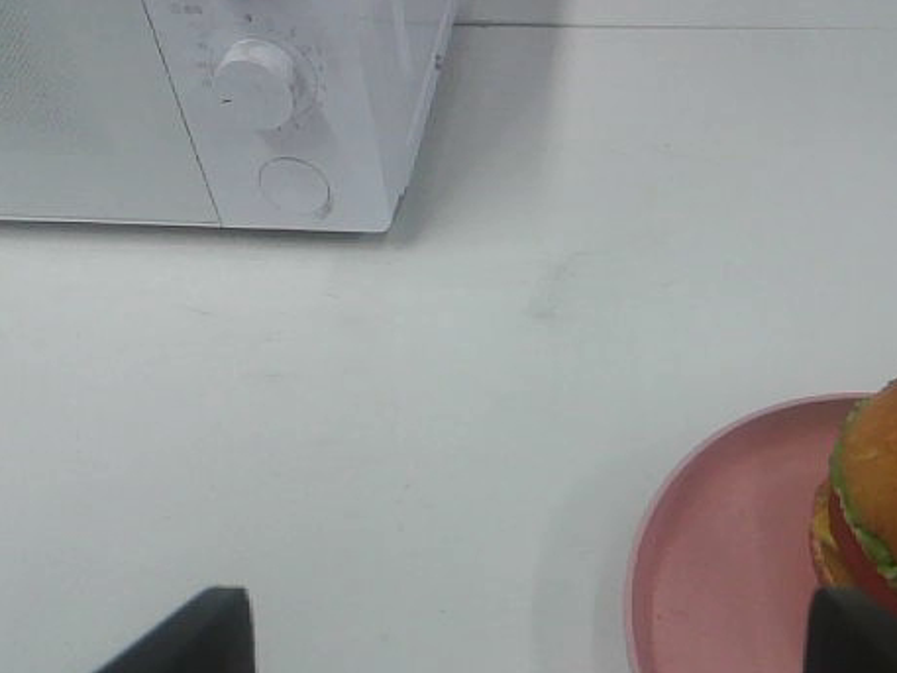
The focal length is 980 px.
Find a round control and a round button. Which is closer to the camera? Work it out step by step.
Round control: at (260, 79), depth ≈ 44.2 cm
Round button: at (289, 181), depth ≈ 50.4 cm
Compare the depths: 44.2 < 50.4
Closer to the camera: round control
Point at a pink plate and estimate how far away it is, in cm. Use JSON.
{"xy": [721, 579], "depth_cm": 39.5}
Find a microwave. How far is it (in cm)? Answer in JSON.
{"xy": [146, 95], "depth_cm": 47.5}
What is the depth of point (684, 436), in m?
0.449
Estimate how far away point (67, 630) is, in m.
0.394
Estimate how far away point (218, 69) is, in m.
0.441
